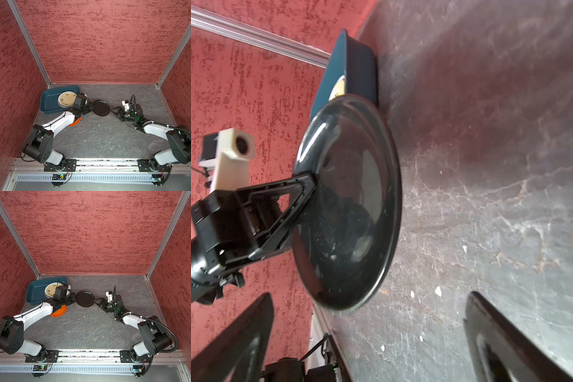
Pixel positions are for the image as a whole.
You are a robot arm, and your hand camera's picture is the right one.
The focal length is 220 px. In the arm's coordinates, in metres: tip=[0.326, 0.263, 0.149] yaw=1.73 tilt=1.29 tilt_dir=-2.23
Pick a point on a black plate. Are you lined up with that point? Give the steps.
Black plate: pixel (348, 202)
Going straight down, the gripper lands at: (550, 287)
Gap right in the picture ≈ -0.070 m
Gap up in the picture ≈ 0.059 m
Picture right, in the arm's axes = (cos(yaw), sin(yaw)) = (cos(1.73), sin(1.73)) = (-0.159, 0.987)
Picture up, in the arm's axes = (-sin(yaw), cos(yaw)) = (-0.987, -0.159)
Move = gap right × picture right + gap up × picture up = -0.070 × (-0.159, 0.987) + 0.059 × (-0.987, -0.159) = (-0.047, -0.078) m
Target = tip + move = (0.326, 0.263) + (-0.047, -0.078) = (0.279, 0.185) m
Length of the move = √((-0.047)² + (-0.078)²) = 0.091 m
Lined up (within 0.02 m)? 0.091 ≥ 0.02, so no
